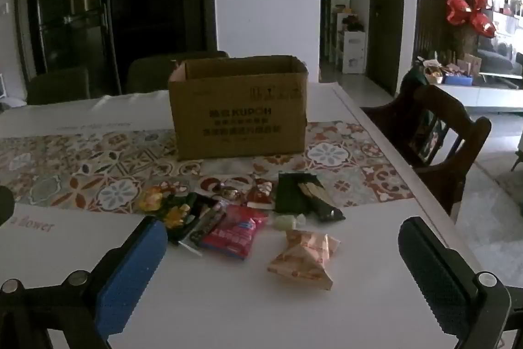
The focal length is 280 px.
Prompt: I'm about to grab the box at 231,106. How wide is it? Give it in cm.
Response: about 22.7 centimetres

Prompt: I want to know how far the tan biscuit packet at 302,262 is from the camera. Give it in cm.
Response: about 26.6 centimetres

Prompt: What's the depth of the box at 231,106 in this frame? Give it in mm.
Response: about 457 millimetres

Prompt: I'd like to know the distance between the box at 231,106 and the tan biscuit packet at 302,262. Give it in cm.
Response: about 27.9 centimetres

